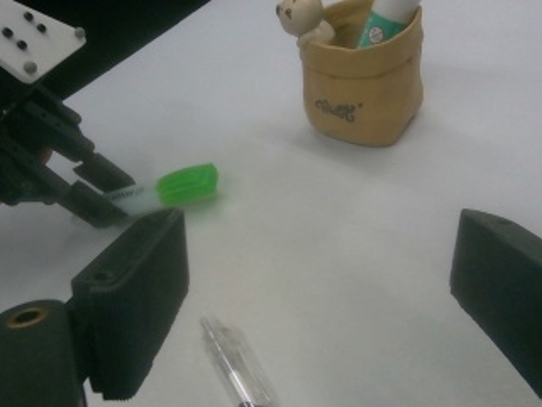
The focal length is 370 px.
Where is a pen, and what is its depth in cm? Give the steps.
Pixel: (224, 346)
Edges: (218, 372), (251, 355)
Span in pixels = √((251 − 218)² + (372 − 355)²) = 37 px
Actual span ≈ 1.9 cm
Depth = focal length × actual span ÷ span in pixels = 370 × 1.9 ÷ 37 = 19.0 cm
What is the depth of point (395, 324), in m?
0.18
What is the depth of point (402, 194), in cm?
23.1
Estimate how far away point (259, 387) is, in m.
0.18
